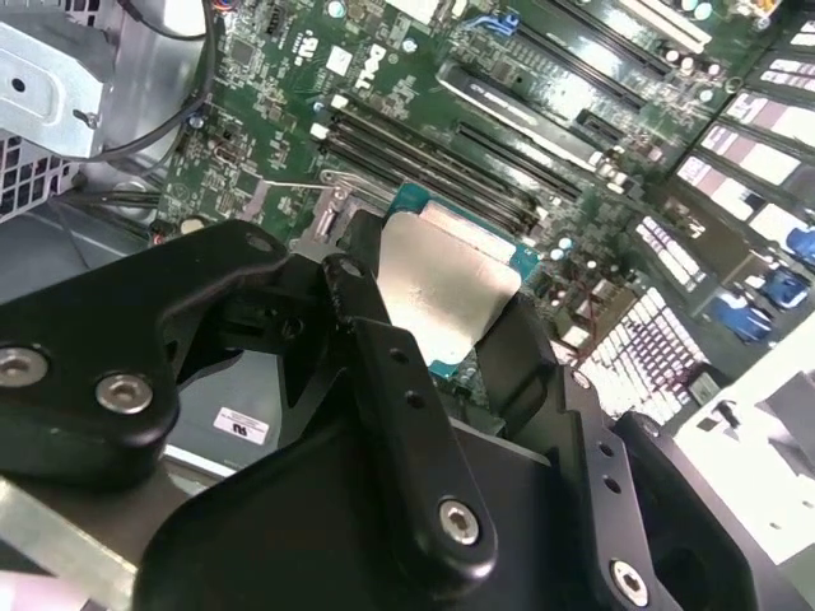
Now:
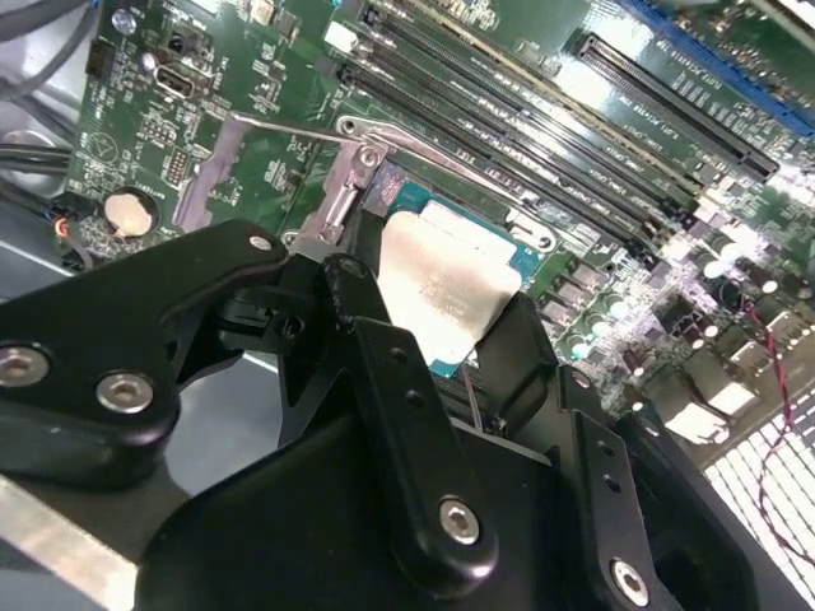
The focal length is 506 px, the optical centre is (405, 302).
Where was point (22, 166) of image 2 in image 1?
[127, 203]
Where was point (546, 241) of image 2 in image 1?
hidden
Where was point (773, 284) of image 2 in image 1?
[593, 262]
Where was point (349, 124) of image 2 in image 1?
[328, 174]
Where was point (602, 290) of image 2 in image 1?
hidden
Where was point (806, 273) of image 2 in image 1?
[618, 254]
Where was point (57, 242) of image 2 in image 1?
hidden
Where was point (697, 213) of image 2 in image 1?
[536, 220]
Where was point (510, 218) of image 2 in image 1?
hidden
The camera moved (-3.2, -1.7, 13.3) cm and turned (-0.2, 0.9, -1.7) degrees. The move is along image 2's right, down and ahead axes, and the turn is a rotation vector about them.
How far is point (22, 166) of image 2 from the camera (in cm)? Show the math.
Same point in image 1: (127, 203)
Lens distortion: small
Corrected for the turn = (127, 203) rotated by (0.2, -0.9, 1.7) degrees = (119, 192)
Shift in x = 119 - 22 = 97 px
Pixels from centre = 119 - 405 = -286 px
Depth = (focal length · move right - pixels from centre · move ahead) / shift = (506 · (-3.2) - (-286) · 13.3) / 97 = (-1619.2 - (-3803.8)) / 97 = 2184.6 / 97 = 22.5 cm
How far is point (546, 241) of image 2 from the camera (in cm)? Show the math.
Same point in image 1: hidden, so can't triangulate
Depth by eye ≈ 21.8 cm
